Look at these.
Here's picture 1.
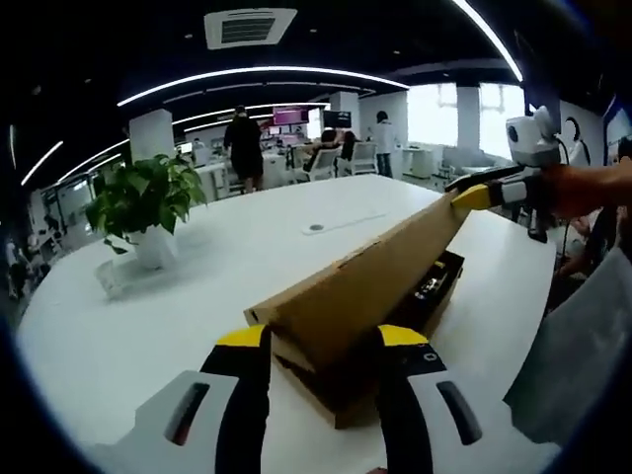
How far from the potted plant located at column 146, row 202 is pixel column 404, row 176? The segment joining pixel column 404, row 176 and the potted plant located at column 146, row 202 has a length of 508 cm.
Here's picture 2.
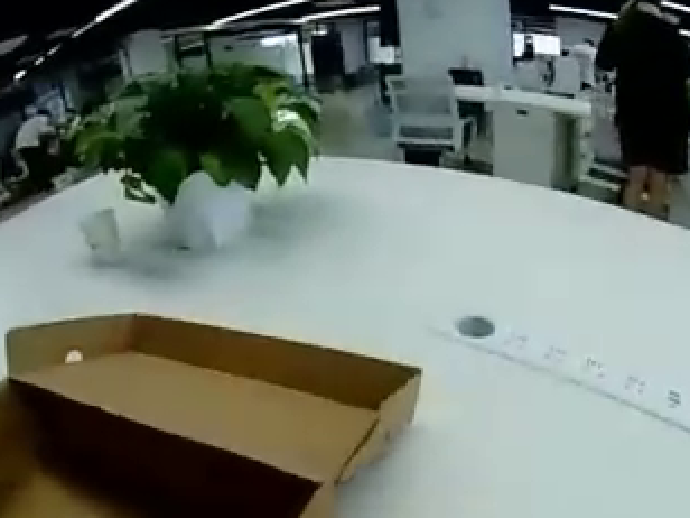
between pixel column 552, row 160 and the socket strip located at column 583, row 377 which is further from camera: From the camera's viewpoint, the farther of pixel column 552, row 160 and the socket strip located at column 583, row 377 is pixel column 552, row 160.
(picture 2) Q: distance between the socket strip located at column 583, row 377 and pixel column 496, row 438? Going straight from the socket strip located at column 583, row 377 to pixel column 496, row 438 covers 12 cm.
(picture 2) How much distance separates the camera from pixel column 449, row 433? The distance from the camera to pixel column 449, row 433 comes out to 34 cm.
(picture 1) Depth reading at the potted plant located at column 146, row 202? The potted plant located at column 146, row 202 appears at a camera distance of 33 cm.
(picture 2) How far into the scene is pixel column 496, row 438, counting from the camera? The distance from the camera to pixel column 496, row 438 comes out to 33 cm.
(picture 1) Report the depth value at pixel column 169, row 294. Measured from the camera, pixel column 169, row 294 is 36 cm away.
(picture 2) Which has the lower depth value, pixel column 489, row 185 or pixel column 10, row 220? The nearer to the camera, of pixel column 489, row 185 and pixel column 10, row 220, is pixel column 489, row 185.
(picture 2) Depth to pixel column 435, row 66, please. Measured from the camera, pixel column 435, row 66 is 528 cm away.
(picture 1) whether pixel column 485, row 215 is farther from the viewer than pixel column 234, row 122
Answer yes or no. No
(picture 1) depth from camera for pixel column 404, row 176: Along the camera's viewing axis, pixel column 404, row 176 is 464 cm out.
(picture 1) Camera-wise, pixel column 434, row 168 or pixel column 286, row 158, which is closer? Of pixel column 434, row 168 and pixel column 286, row 158, the shallower in depth is pixel column 286, row 158.
